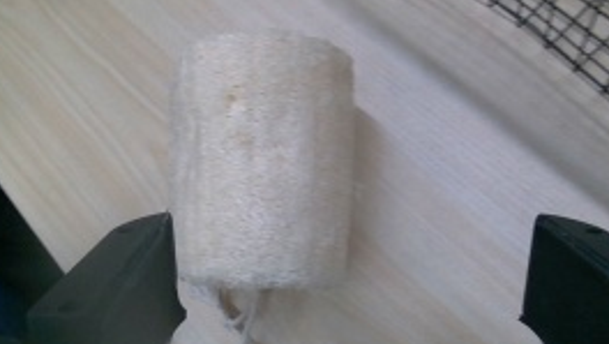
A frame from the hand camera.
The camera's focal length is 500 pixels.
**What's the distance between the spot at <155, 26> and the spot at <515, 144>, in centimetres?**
Estimated: 17.5 centimetres.

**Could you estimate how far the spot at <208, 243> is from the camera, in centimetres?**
Maybe 14.9 centimetres.

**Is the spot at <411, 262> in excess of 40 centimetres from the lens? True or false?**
False.

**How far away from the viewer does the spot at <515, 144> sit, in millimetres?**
Around 182 millimetres.

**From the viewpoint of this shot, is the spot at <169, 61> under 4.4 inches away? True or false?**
False.

